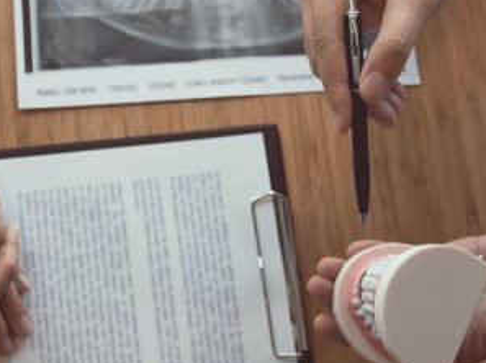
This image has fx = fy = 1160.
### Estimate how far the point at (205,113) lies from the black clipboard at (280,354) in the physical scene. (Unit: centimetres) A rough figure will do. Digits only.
17

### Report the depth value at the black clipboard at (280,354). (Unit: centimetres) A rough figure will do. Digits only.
76

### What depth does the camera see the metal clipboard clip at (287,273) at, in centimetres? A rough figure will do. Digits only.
77

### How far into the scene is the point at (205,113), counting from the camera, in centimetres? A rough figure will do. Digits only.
81

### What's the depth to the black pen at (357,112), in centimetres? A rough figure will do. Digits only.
75

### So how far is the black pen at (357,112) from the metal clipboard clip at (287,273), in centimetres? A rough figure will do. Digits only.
12

